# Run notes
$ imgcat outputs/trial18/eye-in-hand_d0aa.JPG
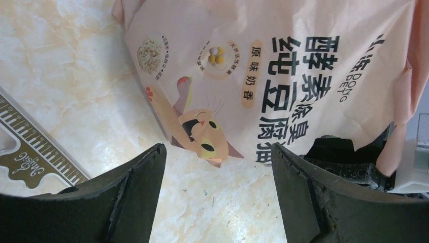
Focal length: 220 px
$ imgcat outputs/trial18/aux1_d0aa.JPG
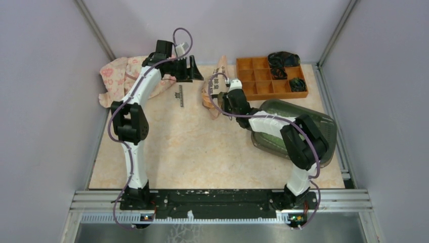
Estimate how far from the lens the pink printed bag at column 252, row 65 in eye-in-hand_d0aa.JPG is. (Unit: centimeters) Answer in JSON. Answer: {"value_cm": 16.5}
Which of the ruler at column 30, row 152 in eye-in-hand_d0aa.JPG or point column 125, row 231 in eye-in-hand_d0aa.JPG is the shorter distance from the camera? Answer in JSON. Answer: {"value": "point column 125, row 231 in eye-in-hand_d0aa.JPG"}
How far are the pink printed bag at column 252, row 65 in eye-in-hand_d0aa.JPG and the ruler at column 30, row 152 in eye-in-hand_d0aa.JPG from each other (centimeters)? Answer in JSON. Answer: {"value_cm": 22.5}
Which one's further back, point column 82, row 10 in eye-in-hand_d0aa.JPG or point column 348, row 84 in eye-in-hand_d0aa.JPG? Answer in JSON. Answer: {"value": "point column 82, row 10 in eye-in-hand_d0aa.JPG"}
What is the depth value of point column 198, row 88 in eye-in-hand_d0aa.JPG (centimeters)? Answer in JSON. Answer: {"value_cm": 19.6}
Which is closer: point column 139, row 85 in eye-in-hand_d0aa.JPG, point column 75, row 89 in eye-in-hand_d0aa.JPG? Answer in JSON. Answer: {"value": "point column 75, row 89 in eye-in-hand_d0aa.JPG"}
